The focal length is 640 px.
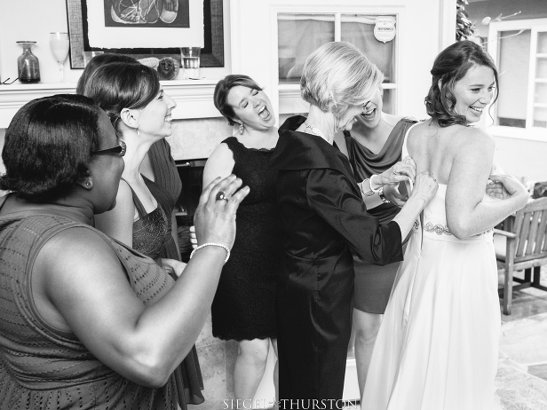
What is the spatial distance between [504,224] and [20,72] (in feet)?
14.0

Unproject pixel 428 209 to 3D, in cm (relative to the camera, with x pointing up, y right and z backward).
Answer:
(-2, 60, -247)

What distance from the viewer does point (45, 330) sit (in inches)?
47.7

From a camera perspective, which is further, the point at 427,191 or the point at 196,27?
the point at 196,27

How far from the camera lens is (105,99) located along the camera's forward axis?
2.05 m

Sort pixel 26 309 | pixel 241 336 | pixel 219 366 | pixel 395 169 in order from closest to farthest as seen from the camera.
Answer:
pixel 26 309 < pixel 395 169 < pixel 241 336 < pixel 219 366

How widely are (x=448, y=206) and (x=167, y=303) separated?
137 centimetres

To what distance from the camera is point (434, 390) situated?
2453 millimetres

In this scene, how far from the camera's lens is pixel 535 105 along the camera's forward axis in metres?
9.52

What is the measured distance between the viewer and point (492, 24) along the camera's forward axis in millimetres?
9835

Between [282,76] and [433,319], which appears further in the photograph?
[282,76]

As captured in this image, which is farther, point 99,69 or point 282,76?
point 282,76

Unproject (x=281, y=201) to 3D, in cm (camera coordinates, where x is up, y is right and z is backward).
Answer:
(1, 3, -225)

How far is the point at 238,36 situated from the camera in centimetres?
311

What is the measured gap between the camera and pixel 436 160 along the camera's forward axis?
2.37m

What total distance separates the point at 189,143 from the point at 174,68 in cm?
40

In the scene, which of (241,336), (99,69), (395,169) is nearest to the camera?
(99,69)

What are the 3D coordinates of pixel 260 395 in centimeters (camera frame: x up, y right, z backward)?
(-101, -7, -338)

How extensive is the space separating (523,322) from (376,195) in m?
2.84

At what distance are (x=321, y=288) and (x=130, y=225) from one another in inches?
27.3

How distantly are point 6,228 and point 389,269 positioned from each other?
1.99 metres

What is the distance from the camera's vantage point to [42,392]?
4.20 feet

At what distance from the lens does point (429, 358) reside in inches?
96.9
